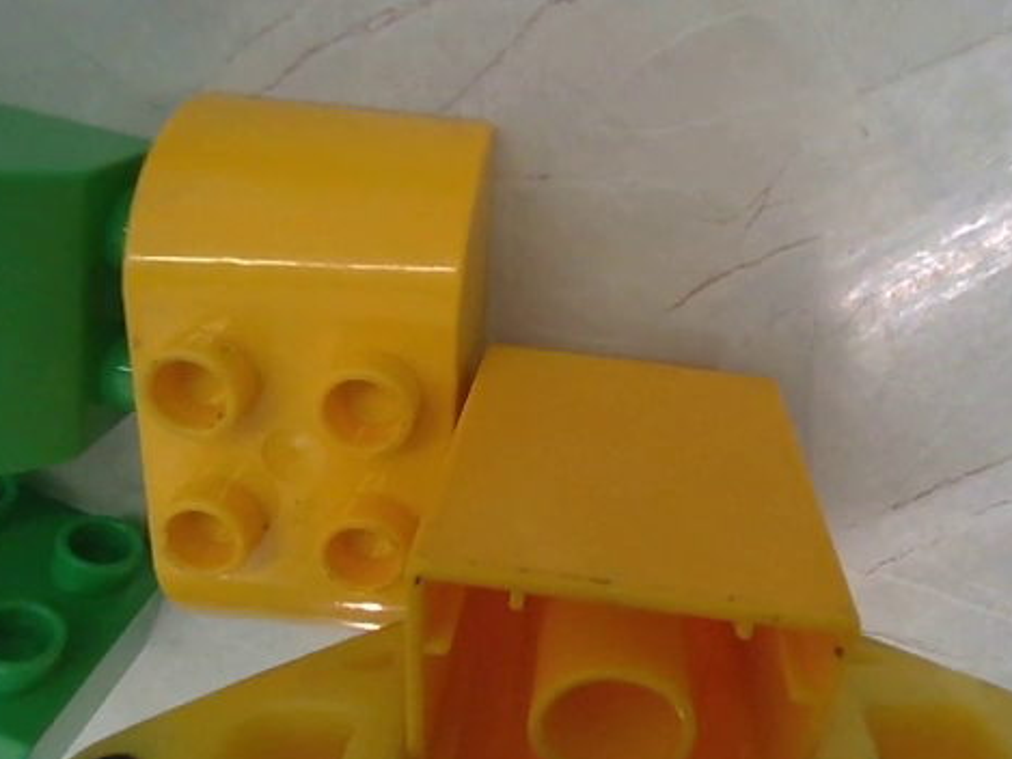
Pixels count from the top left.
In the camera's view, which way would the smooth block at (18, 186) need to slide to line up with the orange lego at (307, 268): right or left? right
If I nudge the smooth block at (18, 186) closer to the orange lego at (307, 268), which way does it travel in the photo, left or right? right
